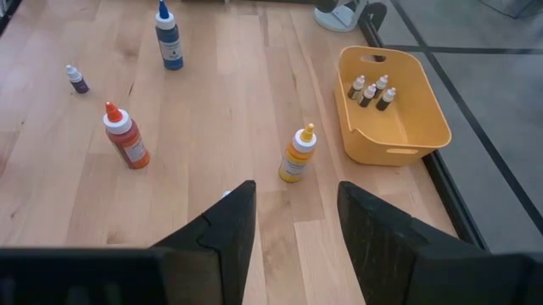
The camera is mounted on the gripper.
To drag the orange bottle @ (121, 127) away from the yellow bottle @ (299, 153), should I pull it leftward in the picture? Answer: Yes
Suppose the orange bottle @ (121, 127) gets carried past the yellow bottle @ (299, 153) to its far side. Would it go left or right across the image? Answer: Right
